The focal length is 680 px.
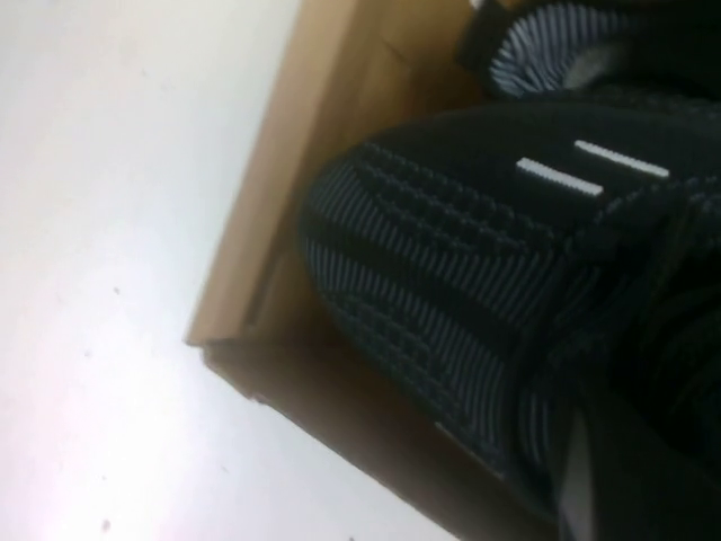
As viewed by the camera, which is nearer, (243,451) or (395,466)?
(395,466)

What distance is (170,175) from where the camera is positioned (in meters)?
0.476

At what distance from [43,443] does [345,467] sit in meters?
0.285

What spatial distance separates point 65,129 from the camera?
0.567 m

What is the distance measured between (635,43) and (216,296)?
15.6 cm

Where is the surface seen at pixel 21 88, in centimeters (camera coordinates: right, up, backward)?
(-29.9, 17.2, -62.1)

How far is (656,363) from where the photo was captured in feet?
0.348

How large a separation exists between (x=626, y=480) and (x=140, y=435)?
420mm

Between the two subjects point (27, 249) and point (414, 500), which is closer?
point (414, 500)

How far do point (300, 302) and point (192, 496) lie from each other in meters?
0.218

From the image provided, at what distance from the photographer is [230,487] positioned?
0.398 metres

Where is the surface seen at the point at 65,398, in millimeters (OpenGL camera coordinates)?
(-213, -90, -510)

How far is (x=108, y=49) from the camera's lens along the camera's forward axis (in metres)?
0.545

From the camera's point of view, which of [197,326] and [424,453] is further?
[197,326]

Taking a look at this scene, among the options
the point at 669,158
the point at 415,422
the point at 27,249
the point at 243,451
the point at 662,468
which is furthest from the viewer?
the point at 27,249

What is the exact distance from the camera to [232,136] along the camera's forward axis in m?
0.443

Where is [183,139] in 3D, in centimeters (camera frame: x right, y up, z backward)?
(-11.7, 9.7, -47.3)

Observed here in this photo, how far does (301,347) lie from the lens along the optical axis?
25.5 centimetres

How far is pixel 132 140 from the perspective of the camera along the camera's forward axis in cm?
50.9

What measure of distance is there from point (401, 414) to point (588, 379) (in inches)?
4.67

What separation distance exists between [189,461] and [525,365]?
1.116 feet

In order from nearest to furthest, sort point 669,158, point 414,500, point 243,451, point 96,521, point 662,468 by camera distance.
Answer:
point 662,468, point 669,158, point 414,500, point 243,451, point 96,521

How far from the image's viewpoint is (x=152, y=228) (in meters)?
0.479
